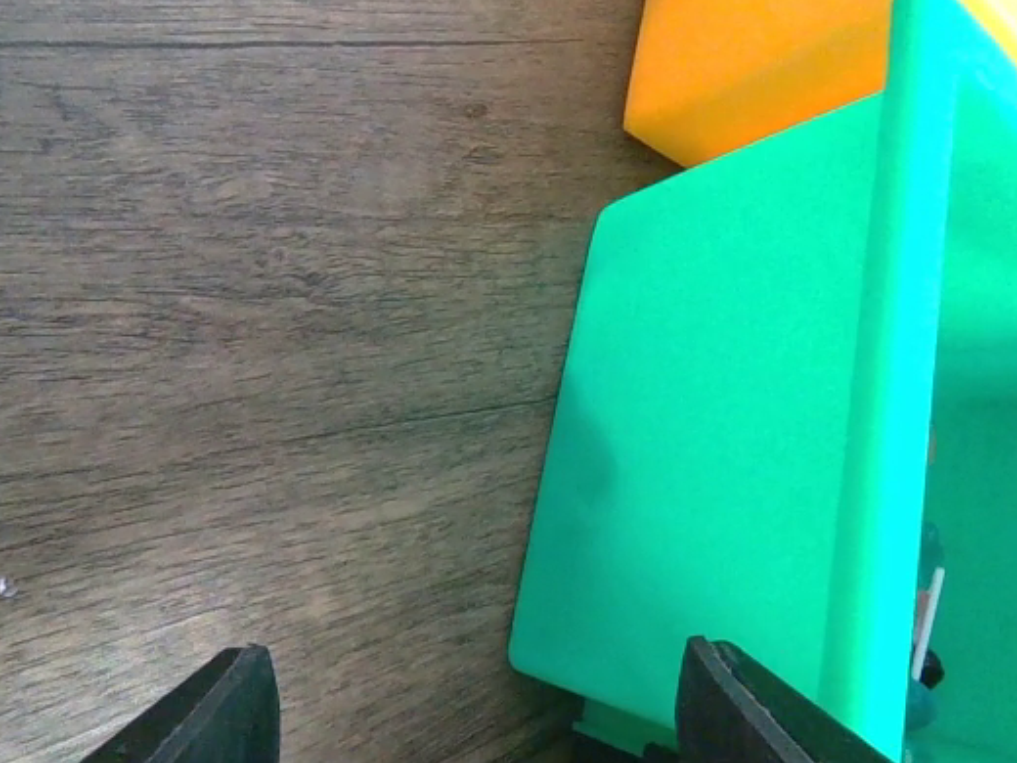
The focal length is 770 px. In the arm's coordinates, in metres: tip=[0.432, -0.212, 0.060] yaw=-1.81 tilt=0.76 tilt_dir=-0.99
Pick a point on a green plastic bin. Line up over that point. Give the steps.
Green plastic bin: pixel (869, 276)
Spot straight below the gripper: (330, 628)
Gap right in the picture: about 0.044 m
Gap up in the picture: about 0.052 m
Picture right, in the arm's axes = (cos(yaw), sin(yaw)) = (cos(-1.81), sin(-1.81)) = (-0.237, -0.972)
Picture up, in the arm's axes = (-sin(yaw), cos(yaw)) = (0.972, -0.237)
Move = gap right * picture right + gap up * picture up = 0.044 * (-0.237, -0.972) + 0.052 * (0.972, -0.237) = (0.040, -0.055) m
New position = tip + move = (0.432, -0.212) + (0.040, -0.055) = (0.472, -0.267) m
Distance to move = sqrt(0.040^2 + (-0.055)^2) = 0.068 m
Already lined up (within 0.02 m)? 0.068 >= 0.02, so no
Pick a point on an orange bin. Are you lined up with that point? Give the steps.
Orange bin: pixel (765, 30)
Spot straight below the gripper: (330, 628)
Gap right in the picture: about 0.064 m
Gap up in the picture: about 0.107 m
Picture right, in the arm's axes = (cos(yaw), sin(yaw)) = (cos(-1.81), sin(-1.81)) = (-0.237, -0.972)
Picture up, in the arm's axes = (-sin(yaw), cos(yaw)) = (0.972, -0.237)
Move = gap right * picture right + gap up * picture up = 0.064 * (-0.237, -0.972) + 0.107 * (0.972, -0.237) = (0.089, -0.088) m
New position = tip + move = (0.432, -0.212) + (0.089, -0.088) = (0.521, -0.300) m
Distance to move = sqrt(0.089^2 + (-0.088)^2) = 0.125 m
Lined up (within 0.02 m)? 0.125 >= 0.02, so no
